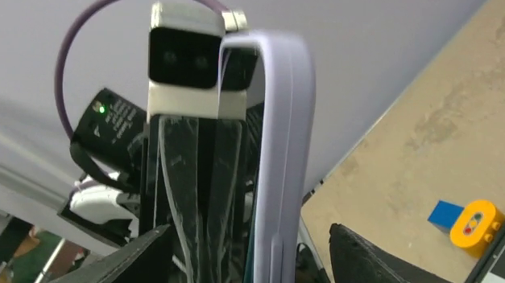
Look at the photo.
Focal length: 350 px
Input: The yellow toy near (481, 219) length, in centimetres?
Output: About 6.3 cm.
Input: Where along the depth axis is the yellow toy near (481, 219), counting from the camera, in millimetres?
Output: About 398 mm.
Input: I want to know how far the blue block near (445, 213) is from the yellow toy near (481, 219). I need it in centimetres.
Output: About 4.6 cm.
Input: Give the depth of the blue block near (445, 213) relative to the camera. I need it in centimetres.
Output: About 44.0 cm.
